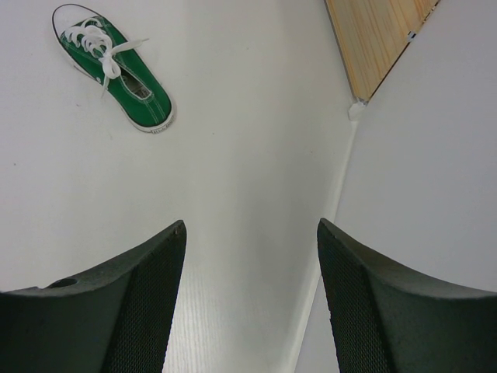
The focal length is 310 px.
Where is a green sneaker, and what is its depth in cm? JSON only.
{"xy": [97, 48], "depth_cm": 40.6}
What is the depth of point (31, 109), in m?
0.454
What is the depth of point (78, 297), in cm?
6.0
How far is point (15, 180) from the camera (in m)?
0.421
